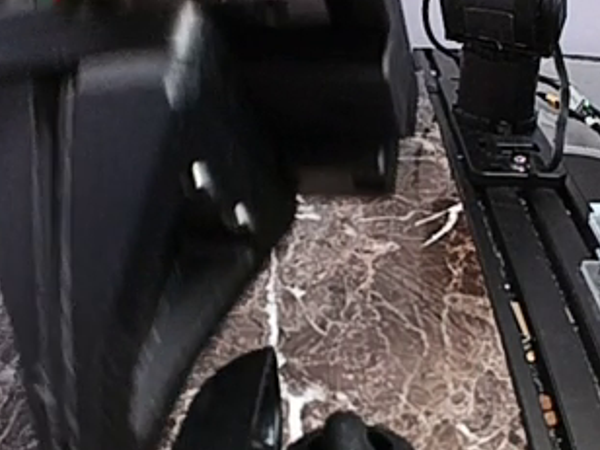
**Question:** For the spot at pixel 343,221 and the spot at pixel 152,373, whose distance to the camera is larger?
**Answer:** The farther one is the spot at pixel 343,221.

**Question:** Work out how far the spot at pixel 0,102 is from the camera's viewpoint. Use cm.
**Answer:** Somewhere near 11.1 centimetres.

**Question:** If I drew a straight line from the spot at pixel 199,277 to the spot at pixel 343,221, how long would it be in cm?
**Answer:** Roughly 27.5 centimetres.

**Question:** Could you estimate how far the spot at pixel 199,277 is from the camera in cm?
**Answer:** Looks like 14.2 centimetres.

